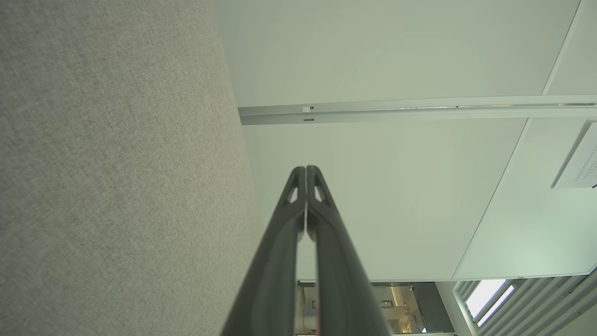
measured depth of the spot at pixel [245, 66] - 68.0 centimetres
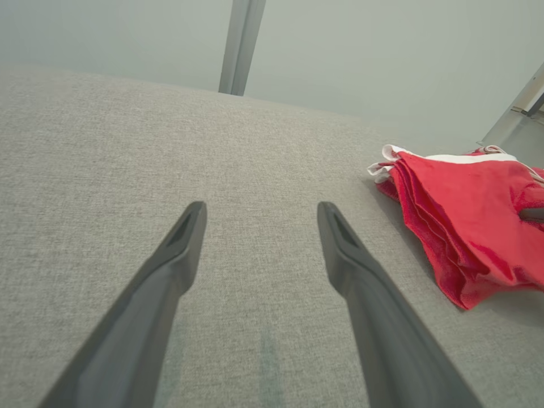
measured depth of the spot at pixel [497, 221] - 24.6 centimetres
